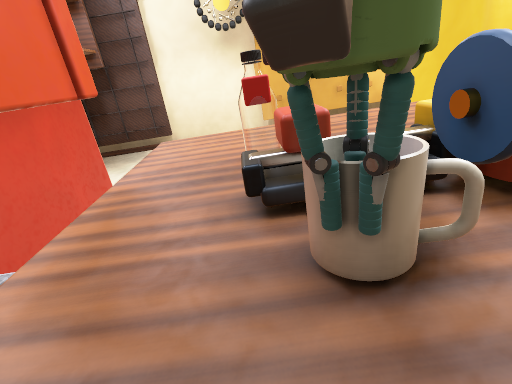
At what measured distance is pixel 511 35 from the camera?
21.5 centimetres

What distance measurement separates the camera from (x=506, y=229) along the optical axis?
0.251 metres

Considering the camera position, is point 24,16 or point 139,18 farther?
point 139,18

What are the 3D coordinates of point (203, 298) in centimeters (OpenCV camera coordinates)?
(-4.2, 8.6, 22.8)

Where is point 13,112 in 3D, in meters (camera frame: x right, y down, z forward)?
(-1.123, -0.368, 1.312)

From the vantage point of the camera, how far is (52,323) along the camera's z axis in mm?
227

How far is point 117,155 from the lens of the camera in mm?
4539

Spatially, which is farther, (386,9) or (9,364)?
(9,364)

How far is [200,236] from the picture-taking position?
31.9 cm

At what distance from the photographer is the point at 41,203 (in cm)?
139.3

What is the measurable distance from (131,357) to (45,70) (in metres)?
0.491

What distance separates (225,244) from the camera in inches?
11.65

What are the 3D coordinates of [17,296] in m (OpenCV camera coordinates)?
(-0.225, 0.098, 0.267)

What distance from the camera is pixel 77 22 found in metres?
3.045

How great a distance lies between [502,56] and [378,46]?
18.1cm

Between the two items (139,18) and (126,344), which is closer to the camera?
(126,344)

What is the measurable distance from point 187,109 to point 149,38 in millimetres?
1064

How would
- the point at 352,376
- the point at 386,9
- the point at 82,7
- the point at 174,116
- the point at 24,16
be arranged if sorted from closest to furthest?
the point at 386,9
the point at 352,376
the point at 24,16
the point at 82,7
the point at 174,116

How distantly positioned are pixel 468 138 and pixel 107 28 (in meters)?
4.637

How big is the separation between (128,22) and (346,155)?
4.552 metres

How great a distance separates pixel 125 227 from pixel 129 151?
4.601m

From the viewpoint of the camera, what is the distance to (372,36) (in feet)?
0.381

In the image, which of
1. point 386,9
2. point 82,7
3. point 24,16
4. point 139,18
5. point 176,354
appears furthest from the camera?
point 139,18
